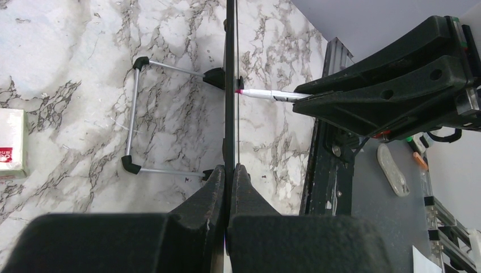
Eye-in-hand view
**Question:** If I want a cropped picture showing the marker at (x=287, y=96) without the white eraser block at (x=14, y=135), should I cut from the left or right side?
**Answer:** left

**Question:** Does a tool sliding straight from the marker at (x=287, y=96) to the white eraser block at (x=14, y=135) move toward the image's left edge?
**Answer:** yes

